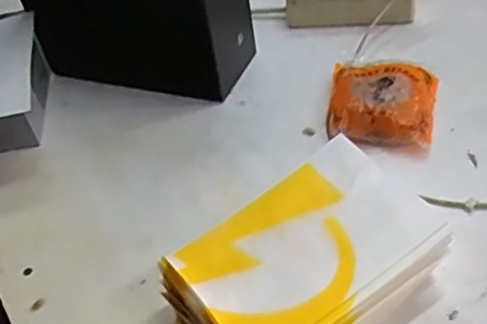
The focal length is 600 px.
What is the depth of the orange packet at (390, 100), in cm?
59.8
